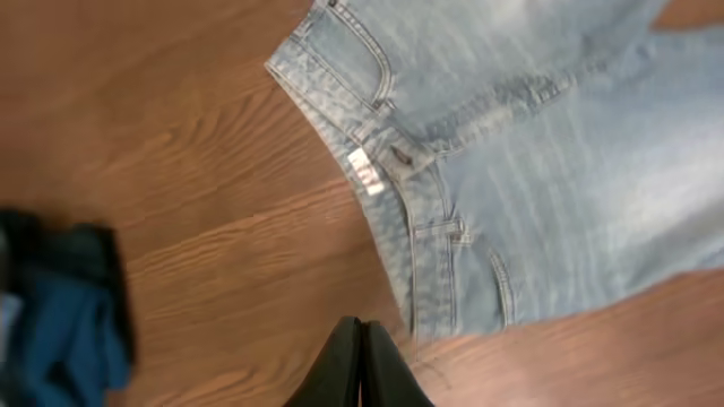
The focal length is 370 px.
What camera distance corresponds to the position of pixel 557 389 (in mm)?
380

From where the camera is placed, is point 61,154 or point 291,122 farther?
point 61,154

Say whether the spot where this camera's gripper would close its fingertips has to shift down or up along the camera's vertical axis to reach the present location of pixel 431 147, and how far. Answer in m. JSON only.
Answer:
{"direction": "up", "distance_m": 0.093}

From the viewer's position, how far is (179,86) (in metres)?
0.408

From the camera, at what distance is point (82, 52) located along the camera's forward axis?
0.419 meters

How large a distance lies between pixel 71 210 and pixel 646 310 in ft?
2.105

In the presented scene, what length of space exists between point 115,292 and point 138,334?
0.206 feet

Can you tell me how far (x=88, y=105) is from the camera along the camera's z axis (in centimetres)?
42.2

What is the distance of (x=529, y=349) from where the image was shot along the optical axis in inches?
14.98

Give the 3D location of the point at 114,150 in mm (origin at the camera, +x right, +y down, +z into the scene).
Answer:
(-288, -62, 422)

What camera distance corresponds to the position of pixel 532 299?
0.377 metres

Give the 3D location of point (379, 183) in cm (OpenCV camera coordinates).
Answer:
(1.7, -2.2, 38.8)

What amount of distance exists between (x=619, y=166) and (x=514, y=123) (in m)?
0.110

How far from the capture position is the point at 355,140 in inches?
15.30

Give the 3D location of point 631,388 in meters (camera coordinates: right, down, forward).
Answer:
(0.273, 0.188, 0.371)

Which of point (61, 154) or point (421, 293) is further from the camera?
point (61, 154)

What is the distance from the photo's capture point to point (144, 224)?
0.422m

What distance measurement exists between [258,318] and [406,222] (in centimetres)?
19.8

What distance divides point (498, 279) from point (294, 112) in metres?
0.278

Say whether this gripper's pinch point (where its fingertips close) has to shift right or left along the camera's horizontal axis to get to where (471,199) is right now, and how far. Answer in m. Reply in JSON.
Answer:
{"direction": "right", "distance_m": 0.111}

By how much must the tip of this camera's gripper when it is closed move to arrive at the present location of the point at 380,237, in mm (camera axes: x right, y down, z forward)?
(19, 2, 296)

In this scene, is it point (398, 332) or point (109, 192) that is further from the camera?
point (109, 192)

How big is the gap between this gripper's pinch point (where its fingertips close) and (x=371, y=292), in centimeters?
30.7

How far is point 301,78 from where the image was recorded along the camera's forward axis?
39.1 cm

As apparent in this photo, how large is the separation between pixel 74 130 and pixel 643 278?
0.642 meters
